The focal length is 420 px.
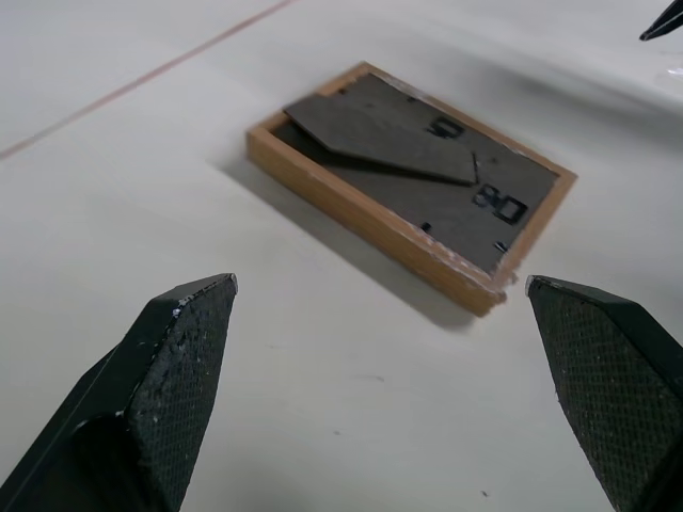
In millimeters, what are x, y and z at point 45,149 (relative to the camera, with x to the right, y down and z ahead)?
(-171, -62, 239)

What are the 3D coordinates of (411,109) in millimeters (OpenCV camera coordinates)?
(44, -94, 267)

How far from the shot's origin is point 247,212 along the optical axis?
0.756 feet

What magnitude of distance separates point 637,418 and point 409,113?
0.230m

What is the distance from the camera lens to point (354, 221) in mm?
222

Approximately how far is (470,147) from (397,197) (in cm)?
6.8

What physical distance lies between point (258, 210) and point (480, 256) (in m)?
0.119

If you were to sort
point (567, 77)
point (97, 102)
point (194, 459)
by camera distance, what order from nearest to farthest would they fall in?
point (194, 459)
point (97, 102)
point (567, 77)

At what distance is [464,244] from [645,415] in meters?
0.147

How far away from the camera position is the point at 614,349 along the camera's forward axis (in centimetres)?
7.0

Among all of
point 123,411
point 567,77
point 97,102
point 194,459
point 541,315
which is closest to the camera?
point 123,411

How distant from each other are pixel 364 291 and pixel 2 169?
209 mm

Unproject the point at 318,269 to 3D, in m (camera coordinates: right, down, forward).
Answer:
(-0.012, 0.006, 0.215)

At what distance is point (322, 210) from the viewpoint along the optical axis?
235 mm

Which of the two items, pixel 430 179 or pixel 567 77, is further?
pixel 567 77

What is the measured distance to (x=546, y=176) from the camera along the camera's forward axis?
0.812 ft

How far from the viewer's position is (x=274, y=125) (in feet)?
0.782

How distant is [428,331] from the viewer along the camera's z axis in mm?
202

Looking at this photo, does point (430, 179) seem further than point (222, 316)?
Yes

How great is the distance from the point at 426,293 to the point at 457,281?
20mm

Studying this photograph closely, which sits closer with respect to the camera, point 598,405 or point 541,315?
point 598,405

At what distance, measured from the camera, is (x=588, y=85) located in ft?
1.158

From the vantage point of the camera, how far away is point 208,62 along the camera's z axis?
12.03 inches
